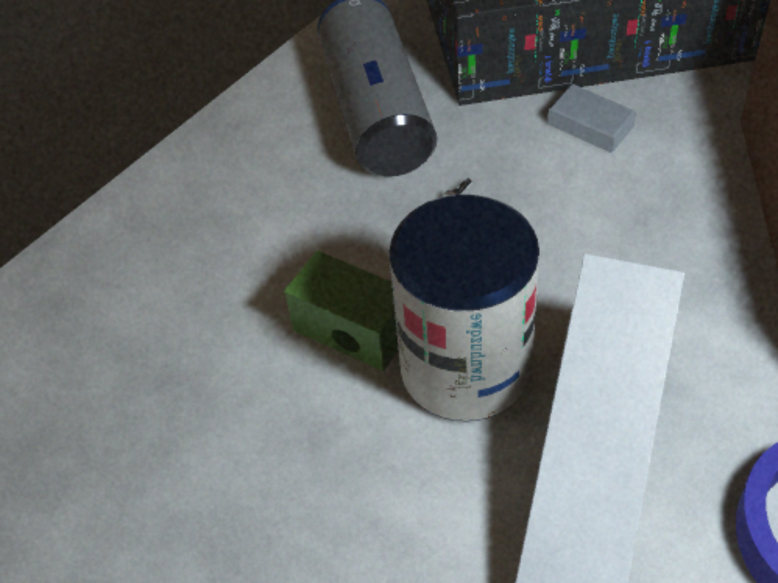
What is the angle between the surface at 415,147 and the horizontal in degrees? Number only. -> 90
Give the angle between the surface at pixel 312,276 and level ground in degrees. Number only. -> 0
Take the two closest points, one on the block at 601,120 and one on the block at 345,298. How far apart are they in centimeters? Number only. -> 18.8
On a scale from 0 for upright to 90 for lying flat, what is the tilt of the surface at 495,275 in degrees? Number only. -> 90
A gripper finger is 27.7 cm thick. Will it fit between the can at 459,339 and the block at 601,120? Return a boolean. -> false
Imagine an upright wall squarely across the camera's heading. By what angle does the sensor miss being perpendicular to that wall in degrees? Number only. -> 38
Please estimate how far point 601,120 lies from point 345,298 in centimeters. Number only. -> 22.6
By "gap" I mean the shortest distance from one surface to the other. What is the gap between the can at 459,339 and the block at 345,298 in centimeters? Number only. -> 0.3
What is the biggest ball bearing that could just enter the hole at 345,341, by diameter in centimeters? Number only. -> 1.9
